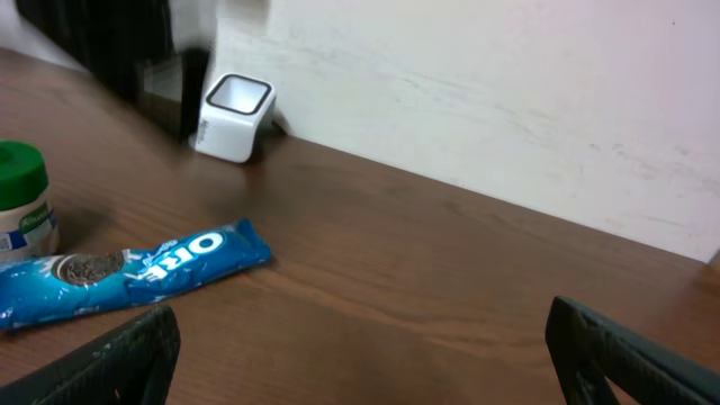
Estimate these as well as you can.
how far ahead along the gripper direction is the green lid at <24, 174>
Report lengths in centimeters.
15.7
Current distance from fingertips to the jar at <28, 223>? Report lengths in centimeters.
28.4
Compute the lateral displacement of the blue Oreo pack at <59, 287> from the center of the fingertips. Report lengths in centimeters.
20.1 left
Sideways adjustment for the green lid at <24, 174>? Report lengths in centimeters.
22.6 left
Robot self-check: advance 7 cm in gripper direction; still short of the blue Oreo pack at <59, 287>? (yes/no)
Yes.
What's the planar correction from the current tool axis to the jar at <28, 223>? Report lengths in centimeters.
23.4 left; 5.0 down
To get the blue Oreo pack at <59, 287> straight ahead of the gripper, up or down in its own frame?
down
